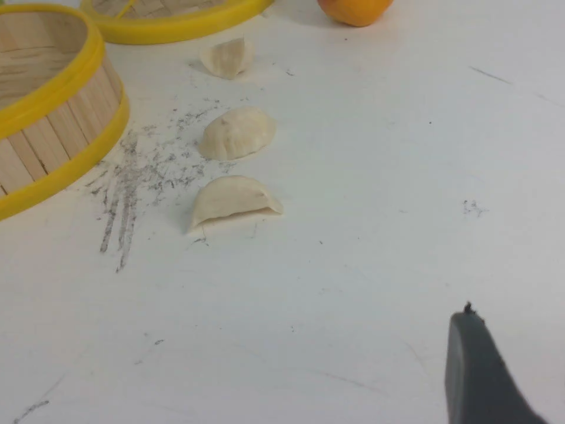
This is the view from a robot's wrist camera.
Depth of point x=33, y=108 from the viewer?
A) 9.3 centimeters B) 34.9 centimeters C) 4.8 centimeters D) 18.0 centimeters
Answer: B
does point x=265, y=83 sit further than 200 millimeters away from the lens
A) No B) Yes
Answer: B
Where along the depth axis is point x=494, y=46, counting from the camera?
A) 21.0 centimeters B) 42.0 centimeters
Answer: B
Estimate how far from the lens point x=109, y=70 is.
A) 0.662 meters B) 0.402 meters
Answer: B
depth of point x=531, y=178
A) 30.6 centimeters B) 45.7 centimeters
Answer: A
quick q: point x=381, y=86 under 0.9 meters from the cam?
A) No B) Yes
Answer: B
